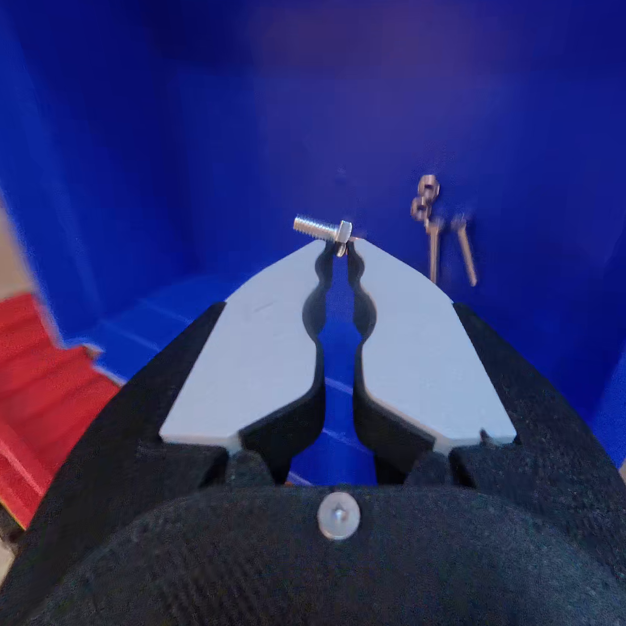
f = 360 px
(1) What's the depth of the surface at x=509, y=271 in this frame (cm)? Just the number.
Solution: 16.7
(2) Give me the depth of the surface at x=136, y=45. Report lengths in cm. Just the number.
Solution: 20.2
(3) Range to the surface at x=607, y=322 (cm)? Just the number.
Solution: 13.6
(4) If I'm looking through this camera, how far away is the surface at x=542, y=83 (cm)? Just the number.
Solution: 12.4
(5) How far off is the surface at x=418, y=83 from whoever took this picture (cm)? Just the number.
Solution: 14.7
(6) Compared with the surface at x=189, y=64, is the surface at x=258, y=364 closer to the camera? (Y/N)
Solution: Y
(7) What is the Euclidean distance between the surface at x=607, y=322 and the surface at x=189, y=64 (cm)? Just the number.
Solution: 25.5
